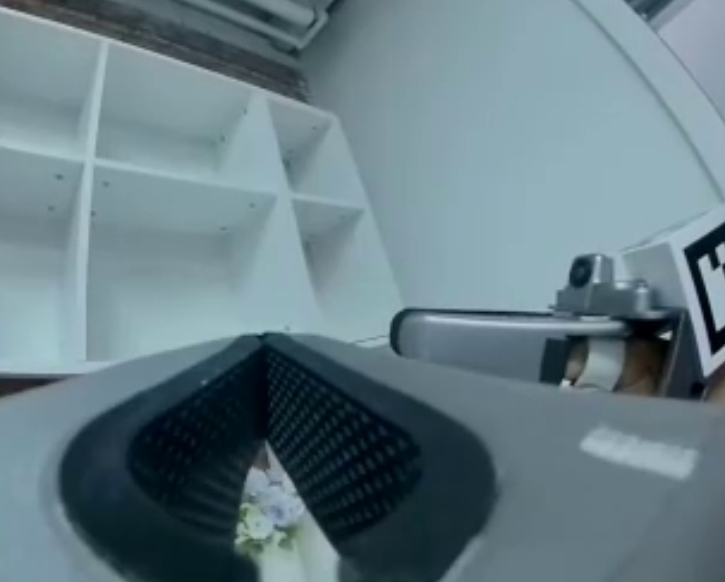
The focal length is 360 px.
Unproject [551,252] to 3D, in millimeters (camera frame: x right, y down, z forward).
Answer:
(520, -80, 1016)

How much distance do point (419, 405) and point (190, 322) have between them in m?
0.776

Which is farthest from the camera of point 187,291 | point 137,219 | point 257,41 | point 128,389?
point 257,41

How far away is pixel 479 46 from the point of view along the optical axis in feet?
3.373

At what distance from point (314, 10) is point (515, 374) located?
156.6 centimetres

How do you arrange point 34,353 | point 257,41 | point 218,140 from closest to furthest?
point 34,353
point 218,140
point 257,41

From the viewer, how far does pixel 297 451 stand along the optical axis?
0.113 meters

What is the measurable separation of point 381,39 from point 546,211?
2.988 ft

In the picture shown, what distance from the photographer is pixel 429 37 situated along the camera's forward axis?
1126mm

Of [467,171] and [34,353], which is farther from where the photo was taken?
[467,171]

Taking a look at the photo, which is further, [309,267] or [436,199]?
[436,199]

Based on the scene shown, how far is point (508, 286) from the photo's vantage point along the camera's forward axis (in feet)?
3.614

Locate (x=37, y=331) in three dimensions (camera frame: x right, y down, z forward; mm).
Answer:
(-556, 120, 499)

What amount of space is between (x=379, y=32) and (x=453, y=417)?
1.575m

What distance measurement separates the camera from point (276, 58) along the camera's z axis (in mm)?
1425

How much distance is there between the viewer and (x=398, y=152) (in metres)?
1.281

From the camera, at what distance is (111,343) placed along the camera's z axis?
2.020 feet

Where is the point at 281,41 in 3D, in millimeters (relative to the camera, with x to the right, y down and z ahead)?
(-339, -1191, 1438)

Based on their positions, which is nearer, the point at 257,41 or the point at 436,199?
the point at 436,199

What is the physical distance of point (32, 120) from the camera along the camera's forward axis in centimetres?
51.2

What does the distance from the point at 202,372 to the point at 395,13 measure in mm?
1558

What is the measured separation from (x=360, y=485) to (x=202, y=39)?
154.6 centimetres

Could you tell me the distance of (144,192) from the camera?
563 mm
